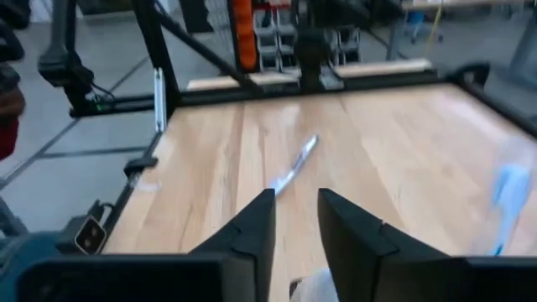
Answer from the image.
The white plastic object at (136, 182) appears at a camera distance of 48.3 cm.
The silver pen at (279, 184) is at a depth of 45.0 cm.
